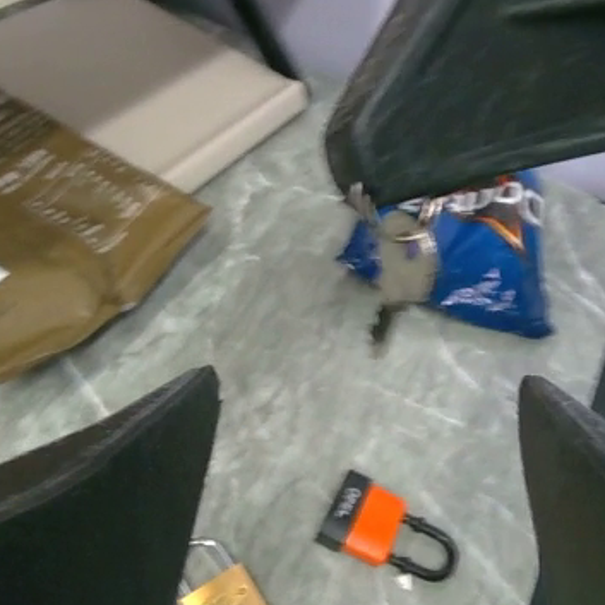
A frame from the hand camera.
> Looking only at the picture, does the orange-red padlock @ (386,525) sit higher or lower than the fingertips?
Lower.
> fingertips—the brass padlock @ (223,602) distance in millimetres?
Approximately 263 mm.
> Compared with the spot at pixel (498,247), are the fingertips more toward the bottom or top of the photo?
Bottom.
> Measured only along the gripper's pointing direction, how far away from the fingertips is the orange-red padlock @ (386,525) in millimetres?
Approximately 70 mm.
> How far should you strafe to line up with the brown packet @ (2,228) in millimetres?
245 mm to the left.
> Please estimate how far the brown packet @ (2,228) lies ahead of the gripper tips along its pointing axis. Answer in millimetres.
Approximately 223 mm.
